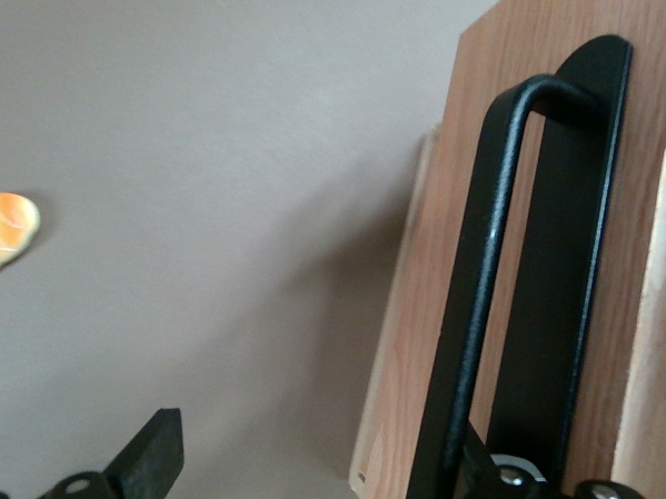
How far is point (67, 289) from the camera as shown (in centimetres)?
30.4

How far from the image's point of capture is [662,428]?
0.117 m

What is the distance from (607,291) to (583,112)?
0.060m

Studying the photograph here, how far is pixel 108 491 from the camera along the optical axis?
100mm

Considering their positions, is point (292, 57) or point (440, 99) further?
point (440, 99)

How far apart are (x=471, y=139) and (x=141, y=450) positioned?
196mm

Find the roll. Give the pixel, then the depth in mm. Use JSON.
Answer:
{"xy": [2, 232], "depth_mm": 281}

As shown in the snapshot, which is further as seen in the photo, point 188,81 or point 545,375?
point 188,81

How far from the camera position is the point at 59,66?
1.002 ft

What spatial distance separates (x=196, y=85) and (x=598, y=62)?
276mm

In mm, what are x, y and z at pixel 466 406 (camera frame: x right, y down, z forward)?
(36, 42, 115)

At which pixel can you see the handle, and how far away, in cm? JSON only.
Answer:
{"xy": [478, 271], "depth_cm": 11.8}

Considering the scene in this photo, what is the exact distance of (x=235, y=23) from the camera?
34.0 cm

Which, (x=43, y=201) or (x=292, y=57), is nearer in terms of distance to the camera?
(x=43, y=201)

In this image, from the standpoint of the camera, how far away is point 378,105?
14.57 inches

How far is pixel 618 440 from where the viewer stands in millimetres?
115

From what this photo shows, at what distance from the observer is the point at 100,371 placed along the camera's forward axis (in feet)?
1.011

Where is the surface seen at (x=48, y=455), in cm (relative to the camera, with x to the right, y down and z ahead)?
(-19.7, 14.3, 29.8)
